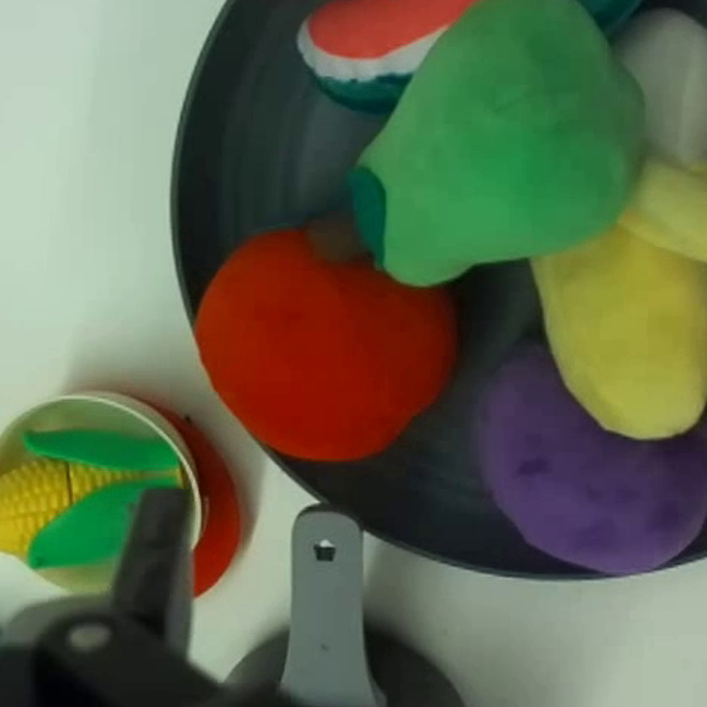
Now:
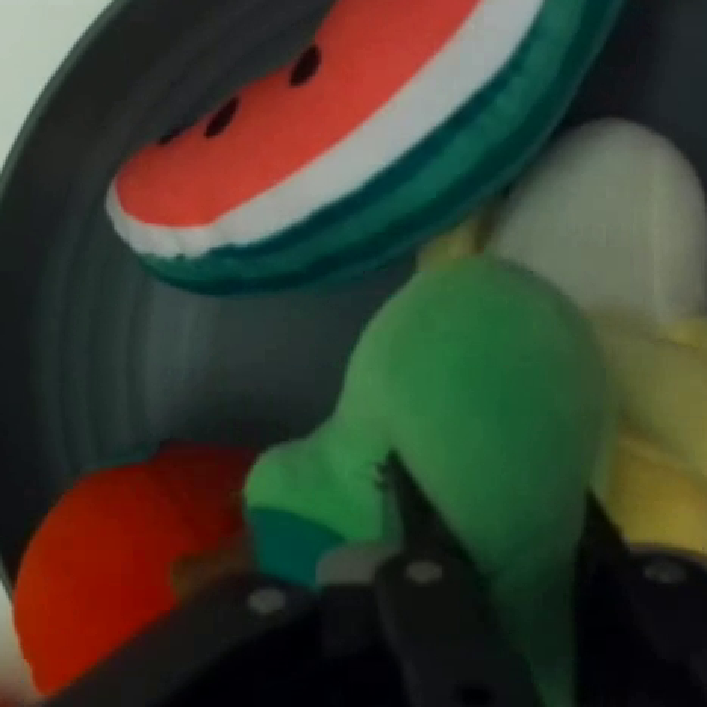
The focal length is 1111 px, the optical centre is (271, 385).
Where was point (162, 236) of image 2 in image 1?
[342, 65]
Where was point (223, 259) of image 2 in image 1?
[384, 84]
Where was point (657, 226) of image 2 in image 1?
[691, 89]
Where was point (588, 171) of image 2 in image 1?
[648, 46]
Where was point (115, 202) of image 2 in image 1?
[307, 37]
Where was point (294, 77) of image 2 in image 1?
out of view
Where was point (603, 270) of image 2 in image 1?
[649, 116]
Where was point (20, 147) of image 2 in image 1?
out of view
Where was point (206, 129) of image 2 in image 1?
out of view
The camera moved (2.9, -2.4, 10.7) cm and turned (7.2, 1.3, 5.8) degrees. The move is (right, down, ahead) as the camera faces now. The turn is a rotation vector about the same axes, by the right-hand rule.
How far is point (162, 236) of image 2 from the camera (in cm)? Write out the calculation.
Same point in image 1: (342, 65)
Lens distortion: small
With the camera's turn undone = (342, 65) rotated by (-7.2, -1.3, -5.8) degrees = (290, 208)
Parallax in x = 290 - 162 = 128 px
Pixels from centre = 290 - 271 = 19 px
Depth = (focal length * move right - pixels from centre * move ahead) / parallax = (1111 * 2.9 - 19 * 10.7) / 128 = (3221.9 - 203.3) / 128 = 3018.6 / 128 = 23.6 cm
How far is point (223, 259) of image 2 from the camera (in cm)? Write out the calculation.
Same point in image 1: (384, 84)
Lens distortion: small
With the camera's turn undone = (384, 84) rotated by (-7.2, -1.3, -5.8) degrees = (333, 222)
Parallax in x = 333 - 223 = 110 px
Pixels from centre = 333 - 271 = 62 px
Depth = (focal length * move right - pixels from centre * move ahead) / parallax = (1111 * 2.9 - 62 * 10.7) / 110 = (3221.9 - 663.4) / 110 = 2558.5 / 110 = 23.3 cm
